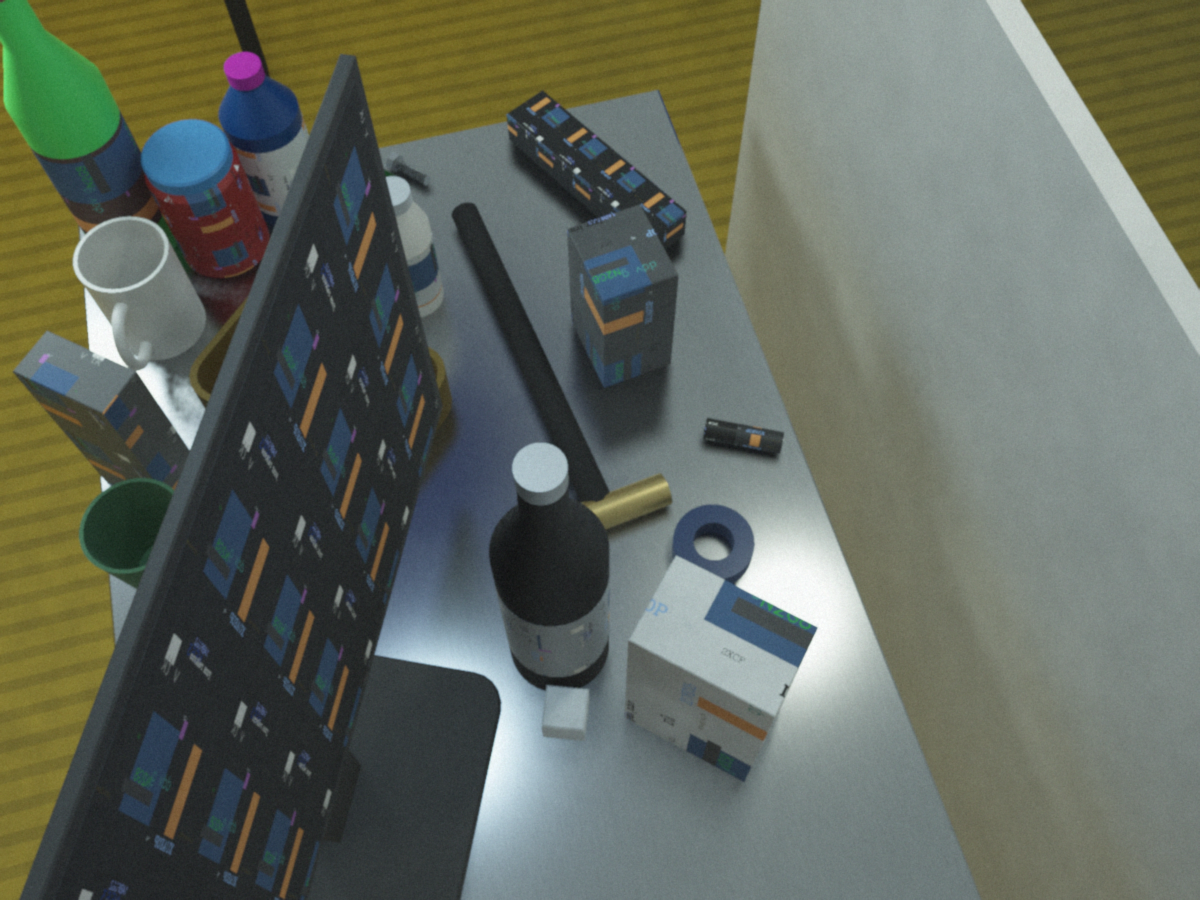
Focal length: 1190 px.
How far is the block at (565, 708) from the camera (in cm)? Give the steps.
Physical size ≈ 3.6 cm
Endpoints: (562, 738), (568, 687)
Size in pixels = √((568 - 562)² + (738 - 687)²) = 51 px
Distance = focal length × physical size / size in pixels = 1190 × 3.6 / 51 = 84.0 cm
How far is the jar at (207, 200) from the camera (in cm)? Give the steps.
Physical size ≈ 13.9 cm
Endpoints: (170, 124), (243, 272)
Size in pixels = √((243 - 170)² + (272 - 124)²) = 165 px
Distance = focal length × physical size / size in pixels = 1190 × 13.9 / 165 = 100.2 cm
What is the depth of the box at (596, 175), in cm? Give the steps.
Physical size ≈ 20.2 cm
Endpoints: (516, 108), (675, 241)
Size in pixels = √((675 - 516)² + (241 - 108)²) = 207 px
Distance = focal length × physical size / size in pixels = 1190 × 20.2 / 207 = 116.1 cm
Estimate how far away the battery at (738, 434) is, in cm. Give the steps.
Physical size ≈ 6.6 cm
Endpoints: (703, 427), (782, 443)
Size in pixels = √((782 - 703)² + (443 - 427)²) = 81 px
Distance = focal length × physical size / size in pixels = 1190 × 6.6 / 81 = 97.0 cm
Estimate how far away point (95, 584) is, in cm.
181.5
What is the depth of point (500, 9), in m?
2.384
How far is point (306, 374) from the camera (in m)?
0.587
